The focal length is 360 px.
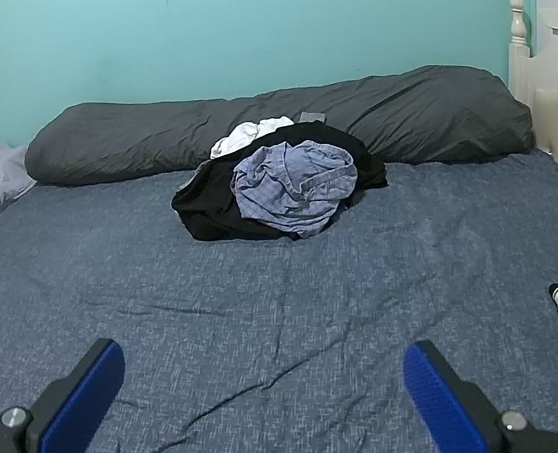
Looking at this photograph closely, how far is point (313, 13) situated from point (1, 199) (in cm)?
135.7

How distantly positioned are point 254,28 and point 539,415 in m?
1.34

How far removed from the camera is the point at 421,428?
39.5 cm

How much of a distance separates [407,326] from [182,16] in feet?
4.11

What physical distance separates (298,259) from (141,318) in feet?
1.09

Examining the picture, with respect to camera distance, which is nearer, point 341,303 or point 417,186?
point 341,303

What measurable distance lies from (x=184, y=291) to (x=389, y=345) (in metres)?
0.39

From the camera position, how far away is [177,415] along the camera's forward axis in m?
0.45

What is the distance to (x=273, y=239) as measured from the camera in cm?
79.4

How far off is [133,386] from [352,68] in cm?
118.7

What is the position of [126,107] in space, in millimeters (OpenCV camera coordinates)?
(-581, -466, 1243)

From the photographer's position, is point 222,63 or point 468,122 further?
point 222,63

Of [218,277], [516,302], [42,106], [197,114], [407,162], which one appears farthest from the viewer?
[42,106]

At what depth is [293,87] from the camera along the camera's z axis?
49.08 inches

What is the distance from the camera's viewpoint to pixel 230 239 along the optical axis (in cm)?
81.0

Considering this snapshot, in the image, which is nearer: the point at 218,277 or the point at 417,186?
the point at 218,277

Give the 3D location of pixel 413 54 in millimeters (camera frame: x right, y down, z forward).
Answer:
(487, -625, 1134)

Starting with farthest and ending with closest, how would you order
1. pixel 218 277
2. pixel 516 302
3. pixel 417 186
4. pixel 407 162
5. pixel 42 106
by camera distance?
pixel 42 106 > pixel 407 162 > pixel 417 186 > pixel 218 277 > pixel 516 302

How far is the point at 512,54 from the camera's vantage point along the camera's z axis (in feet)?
3.39

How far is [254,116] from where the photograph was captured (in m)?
1.10

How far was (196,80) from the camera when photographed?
1.27 meters

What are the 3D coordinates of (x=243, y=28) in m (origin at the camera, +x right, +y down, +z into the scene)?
(-0.122, -0.720, 1.158)

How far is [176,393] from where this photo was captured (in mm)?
483
